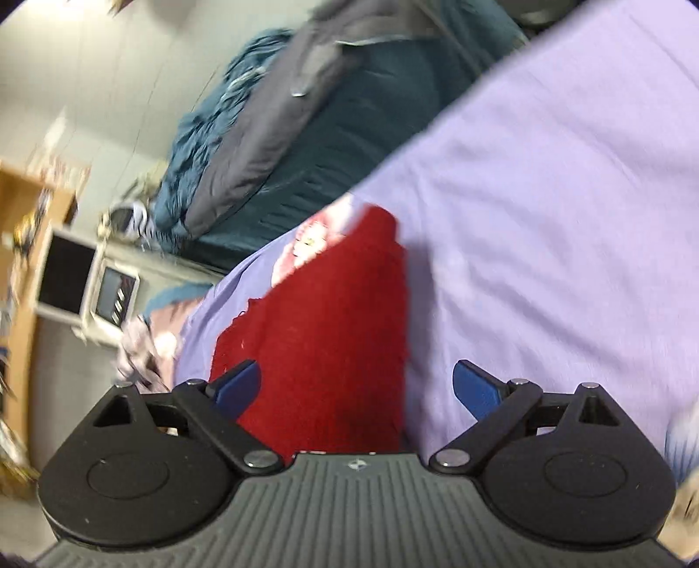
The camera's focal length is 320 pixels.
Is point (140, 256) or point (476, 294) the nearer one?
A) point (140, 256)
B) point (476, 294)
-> B)
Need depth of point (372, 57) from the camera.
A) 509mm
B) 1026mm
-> A)
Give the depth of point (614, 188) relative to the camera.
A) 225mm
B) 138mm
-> B)
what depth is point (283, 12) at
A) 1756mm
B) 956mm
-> B)
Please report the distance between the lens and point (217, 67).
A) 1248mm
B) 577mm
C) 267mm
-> A)
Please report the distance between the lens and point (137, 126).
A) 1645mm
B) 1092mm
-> A)
